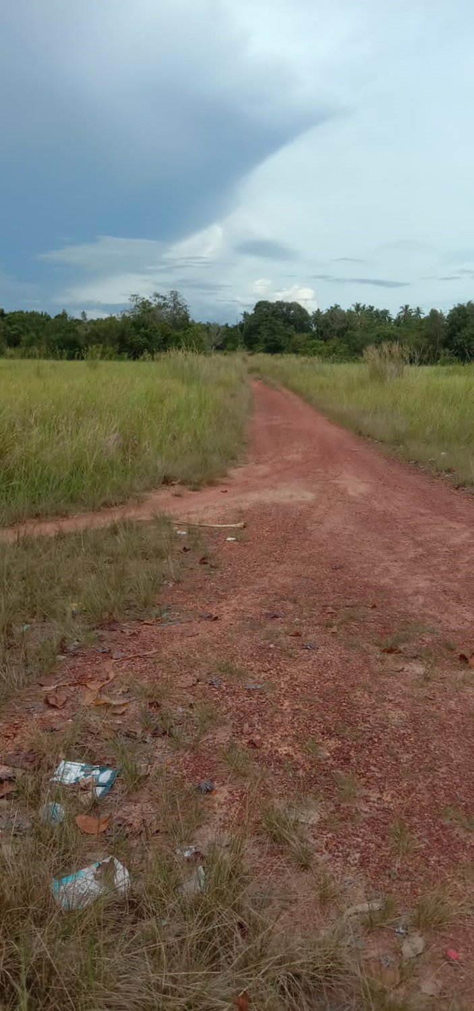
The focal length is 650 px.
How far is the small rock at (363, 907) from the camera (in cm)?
175.9
